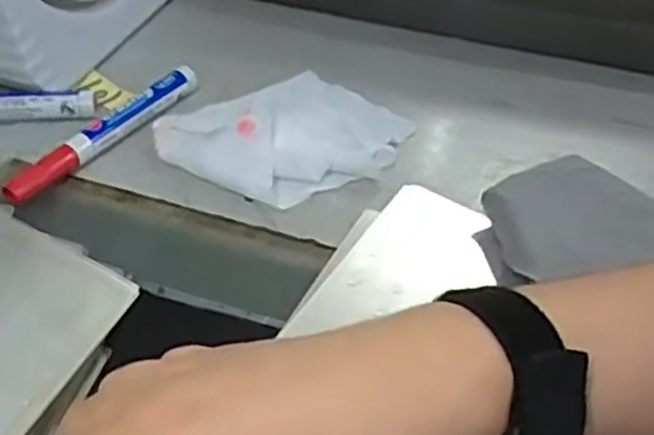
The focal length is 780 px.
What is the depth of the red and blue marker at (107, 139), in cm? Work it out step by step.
Edge pixels: (5, 198), (194, 73)
True size across the view ≈ 12.9 cm
Apparent size = √((194 − 5)² + (198 − 73)²) = 227 px
Distance = focal length × true size ÷ apparent size = 780 × 12.9 ÷ 227 = 44.3 cm
